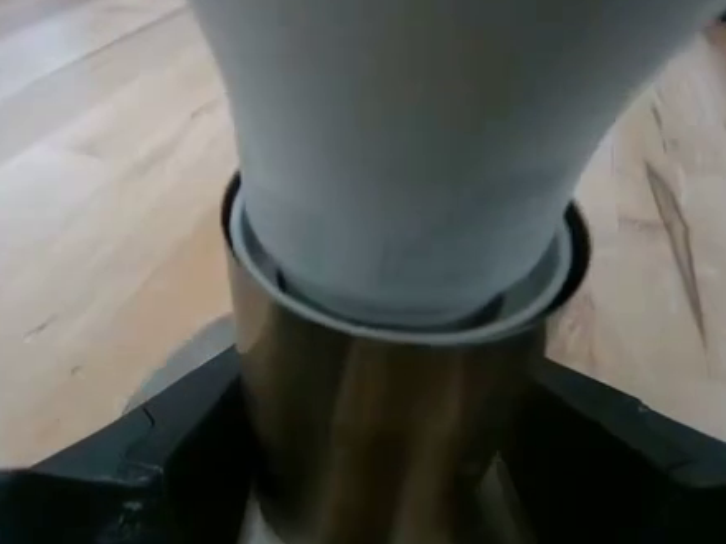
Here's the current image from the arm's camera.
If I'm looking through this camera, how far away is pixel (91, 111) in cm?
23.6cm
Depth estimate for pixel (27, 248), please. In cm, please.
16.6cm
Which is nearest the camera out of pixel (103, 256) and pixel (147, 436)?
Pixel (147, 436)
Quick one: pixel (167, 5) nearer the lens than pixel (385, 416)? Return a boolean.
False
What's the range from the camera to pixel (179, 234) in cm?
17.6cm
